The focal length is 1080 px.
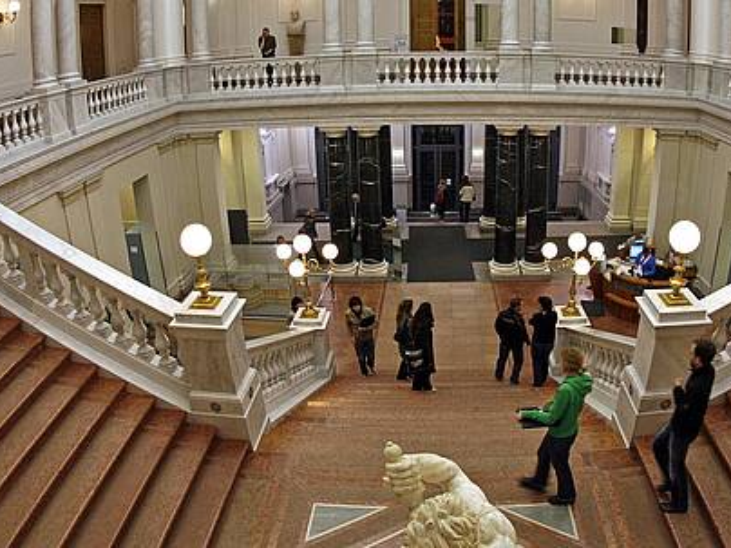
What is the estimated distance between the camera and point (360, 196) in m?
19.5

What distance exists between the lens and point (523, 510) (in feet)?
24.8

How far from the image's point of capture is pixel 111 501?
7219 mm

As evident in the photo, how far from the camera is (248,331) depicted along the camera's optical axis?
47.5ft

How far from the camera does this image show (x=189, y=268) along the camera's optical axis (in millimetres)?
19324

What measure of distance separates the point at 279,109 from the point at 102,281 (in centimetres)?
994

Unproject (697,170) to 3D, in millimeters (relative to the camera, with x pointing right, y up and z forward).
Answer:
(5682, 1767, 18119)

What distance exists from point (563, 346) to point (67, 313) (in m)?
5.39

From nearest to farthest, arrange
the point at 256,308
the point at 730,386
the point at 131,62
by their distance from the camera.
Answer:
the point at 730,386 < the point at 256,308 < the point at 131,62

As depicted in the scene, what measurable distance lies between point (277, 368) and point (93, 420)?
2.55m

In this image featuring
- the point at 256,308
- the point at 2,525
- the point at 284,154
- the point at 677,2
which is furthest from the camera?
the point at 284,154

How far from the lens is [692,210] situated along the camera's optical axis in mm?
18708

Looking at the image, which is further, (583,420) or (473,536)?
(583,420)

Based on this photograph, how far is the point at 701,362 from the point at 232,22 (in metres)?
16.5

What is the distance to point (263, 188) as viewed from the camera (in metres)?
22.9

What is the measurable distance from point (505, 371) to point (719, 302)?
527 centimetres

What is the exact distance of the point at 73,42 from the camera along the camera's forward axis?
582 inches

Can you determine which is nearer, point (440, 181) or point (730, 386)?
point (730, 386)

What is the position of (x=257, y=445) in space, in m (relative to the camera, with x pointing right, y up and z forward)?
(-0.86, -1.38, 8.70)

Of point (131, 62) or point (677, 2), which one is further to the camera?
point (131, 62)

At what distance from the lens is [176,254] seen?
61.9 feet

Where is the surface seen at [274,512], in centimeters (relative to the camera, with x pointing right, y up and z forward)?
(-64, -169, 767)

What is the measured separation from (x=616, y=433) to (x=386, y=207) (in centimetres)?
1361
